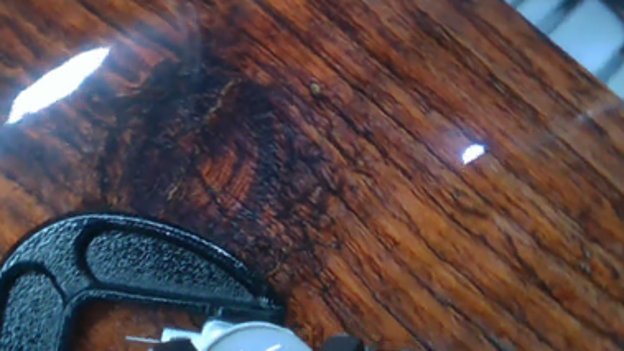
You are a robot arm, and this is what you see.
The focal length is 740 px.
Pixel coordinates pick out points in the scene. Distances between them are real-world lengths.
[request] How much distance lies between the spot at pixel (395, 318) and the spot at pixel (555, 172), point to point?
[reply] The distance from the spot at pixel (395, 318) to the spot at pixel (555, 172) is 113 mm.
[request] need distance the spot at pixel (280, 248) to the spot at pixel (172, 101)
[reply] The Euclidean distance from the spot at pixel (280, 248) to the spot at pixel (172, 101) measures 93 mm.
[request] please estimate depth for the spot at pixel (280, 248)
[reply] From the look of it, the spot at pixel (280, 248) is 372 mm from the camera.
